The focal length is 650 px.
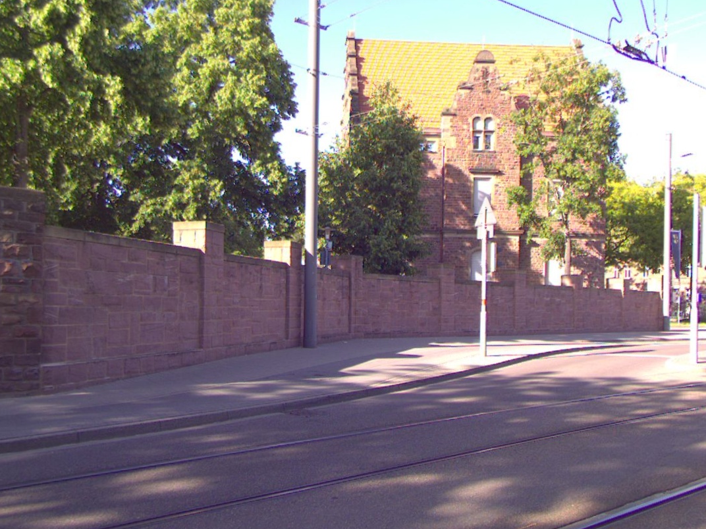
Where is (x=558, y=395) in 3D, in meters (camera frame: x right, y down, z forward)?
(3.31, 2.05, 10.63)

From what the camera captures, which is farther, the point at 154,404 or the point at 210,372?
the point at 210,372

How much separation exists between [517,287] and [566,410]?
19357 millimetres

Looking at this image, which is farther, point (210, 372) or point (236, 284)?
point (236, 284)

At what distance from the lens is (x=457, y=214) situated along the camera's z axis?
44.1 meters

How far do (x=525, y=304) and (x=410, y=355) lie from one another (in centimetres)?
1491

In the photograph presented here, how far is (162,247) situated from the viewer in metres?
11.7

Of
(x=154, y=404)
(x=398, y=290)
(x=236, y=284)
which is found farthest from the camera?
(x=398, y=290)

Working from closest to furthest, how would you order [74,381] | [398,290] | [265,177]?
[74,381], [398,290], [265,177]

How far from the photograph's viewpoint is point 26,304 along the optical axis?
28.6 feet

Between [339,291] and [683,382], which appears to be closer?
[683,382]

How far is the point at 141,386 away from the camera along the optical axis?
9.32m

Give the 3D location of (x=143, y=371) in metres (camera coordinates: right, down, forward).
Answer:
(-3.53, 1.73, 10.64)

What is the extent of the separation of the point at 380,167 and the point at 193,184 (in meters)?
10.1

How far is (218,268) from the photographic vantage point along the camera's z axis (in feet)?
43.7

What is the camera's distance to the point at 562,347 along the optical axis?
20.6 metres

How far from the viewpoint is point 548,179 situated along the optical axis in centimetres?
4026

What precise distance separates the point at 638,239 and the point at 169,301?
189 feet

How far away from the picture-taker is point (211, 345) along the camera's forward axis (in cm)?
1307

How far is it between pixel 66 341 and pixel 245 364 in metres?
3.68

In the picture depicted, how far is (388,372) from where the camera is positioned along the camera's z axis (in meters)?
12.1

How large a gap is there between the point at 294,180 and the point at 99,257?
985 inches

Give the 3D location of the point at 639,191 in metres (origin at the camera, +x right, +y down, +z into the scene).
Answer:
(26.84, -6.54, 63.08)
